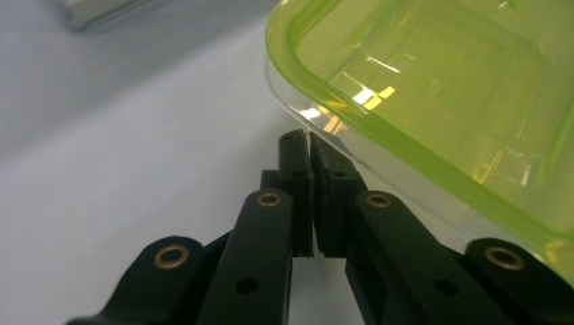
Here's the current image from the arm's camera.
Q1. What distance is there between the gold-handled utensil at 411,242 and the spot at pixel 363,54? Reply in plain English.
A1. There isn't a gold-handled utensil in this view.

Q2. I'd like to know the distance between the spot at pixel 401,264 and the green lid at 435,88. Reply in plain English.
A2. ~0.136 m

